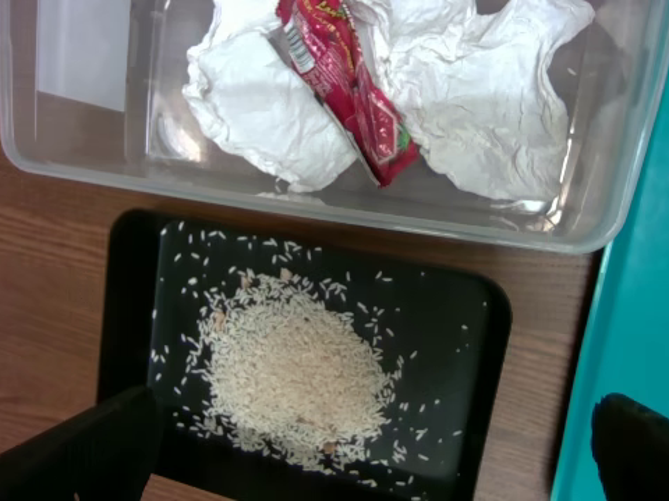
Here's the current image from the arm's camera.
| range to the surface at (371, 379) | 32 centimetres. |
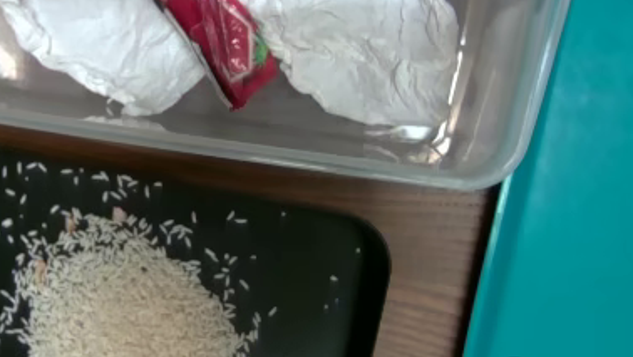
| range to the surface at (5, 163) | 31 centimetres. |
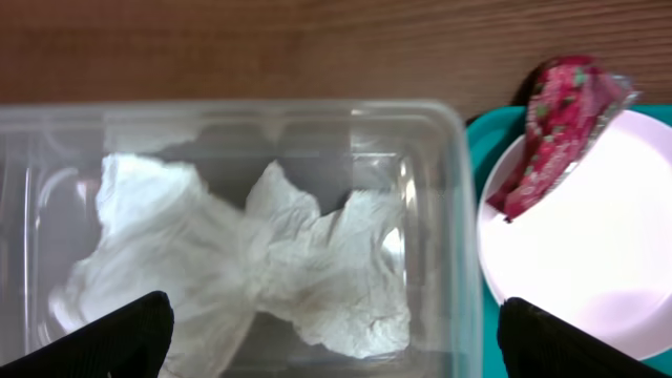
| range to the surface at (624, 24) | 28 centimetres. |
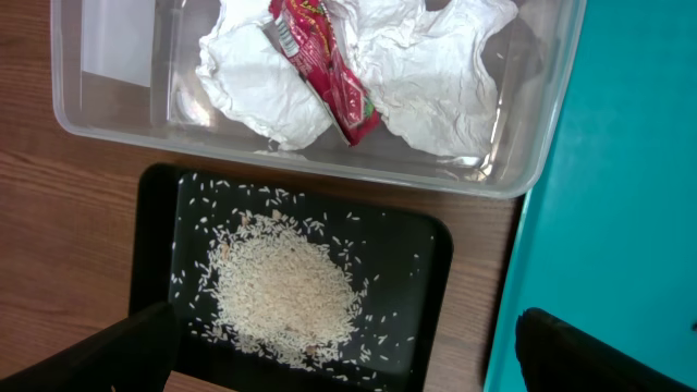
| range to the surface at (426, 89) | 27 centimetres. |
